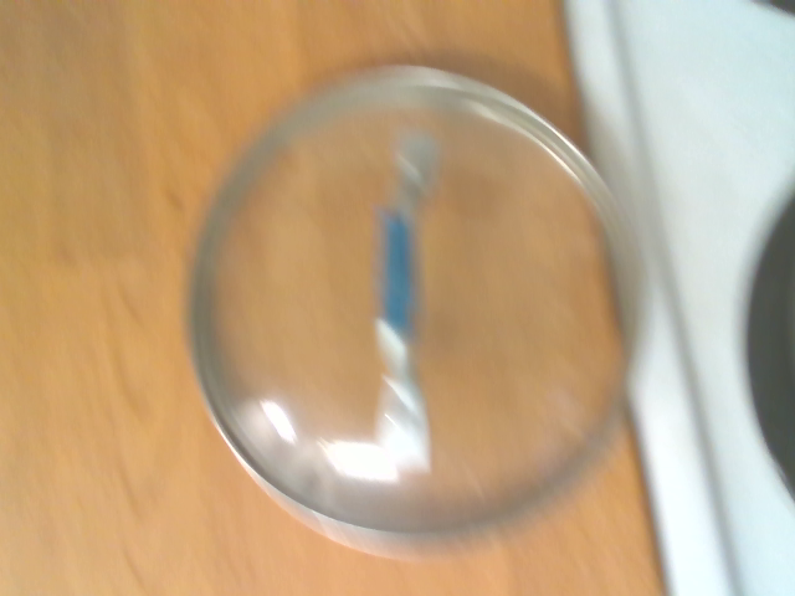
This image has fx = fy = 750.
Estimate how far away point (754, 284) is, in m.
0.278
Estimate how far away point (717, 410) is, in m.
0.273
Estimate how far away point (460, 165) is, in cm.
28.0
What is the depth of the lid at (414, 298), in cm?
26.8
